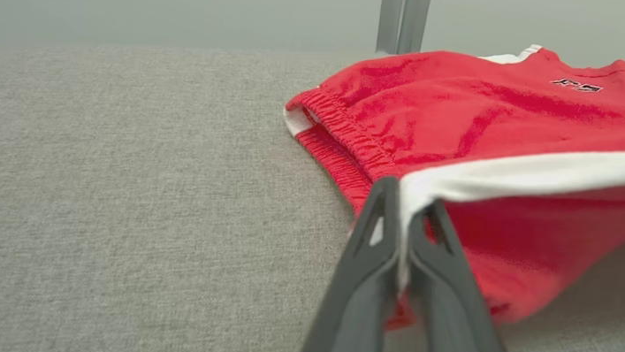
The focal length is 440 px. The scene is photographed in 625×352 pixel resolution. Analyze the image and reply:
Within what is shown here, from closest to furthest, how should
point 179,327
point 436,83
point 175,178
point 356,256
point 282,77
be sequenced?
point 356,256 < point 179,327 < point 175,178 < point 436,83 < point 282,77

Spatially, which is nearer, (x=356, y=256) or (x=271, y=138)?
(x=356, y=256)

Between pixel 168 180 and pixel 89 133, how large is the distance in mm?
65

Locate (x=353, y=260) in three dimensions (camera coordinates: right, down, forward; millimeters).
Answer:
(8, 15, 79)

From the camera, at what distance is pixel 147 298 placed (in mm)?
178

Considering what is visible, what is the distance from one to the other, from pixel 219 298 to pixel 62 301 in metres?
0.057

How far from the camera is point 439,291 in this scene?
7.1 cm

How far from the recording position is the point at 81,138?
25.6 cm

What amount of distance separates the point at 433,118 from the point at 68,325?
190 millimetres

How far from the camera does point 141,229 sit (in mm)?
204

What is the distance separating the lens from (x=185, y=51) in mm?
362

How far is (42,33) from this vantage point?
0.654 m

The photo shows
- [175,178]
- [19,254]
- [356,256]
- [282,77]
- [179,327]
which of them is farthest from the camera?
[282,77]

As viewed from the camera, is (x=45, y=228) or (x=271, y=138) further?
(x=271, y=138)

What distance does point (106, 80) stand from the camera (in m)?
0.312

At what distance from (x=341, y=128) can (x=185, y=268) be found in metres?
0.104

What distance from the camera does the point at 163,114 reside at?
27.6cm

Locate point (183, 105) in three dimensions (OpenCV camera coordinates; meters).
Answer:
(-0.079, -0.044, 0.285)

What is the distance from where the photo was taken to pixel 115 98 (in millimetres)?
291

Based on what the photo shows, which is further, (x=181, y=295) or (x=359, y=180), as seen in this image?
(x=359, y=180)

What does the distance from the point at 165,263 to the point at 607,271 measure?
199mm

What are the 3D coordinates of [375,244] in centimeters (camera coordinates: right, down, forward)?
(1.2, 1.3, 8.2)

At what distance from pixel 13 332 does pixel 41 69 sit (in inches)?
8.72
